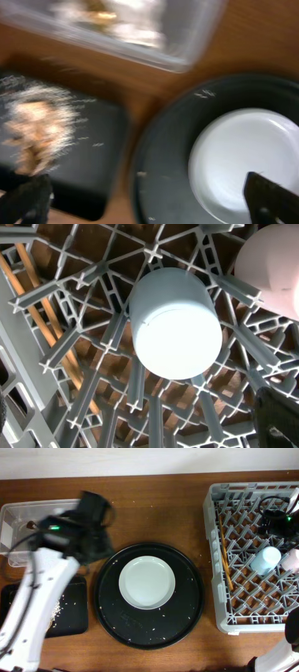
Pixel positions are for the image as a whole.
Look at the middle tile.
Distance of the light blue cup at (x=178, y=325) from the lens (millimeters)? 162 millimeters
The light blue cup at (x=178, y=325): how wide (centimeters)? 5.5 centimeters
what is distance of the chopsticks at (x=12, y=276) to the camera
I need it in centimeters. 25.5 centimeters
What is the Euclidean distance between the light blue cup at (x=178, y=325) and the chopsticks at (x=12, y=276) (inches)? 7.0 inches
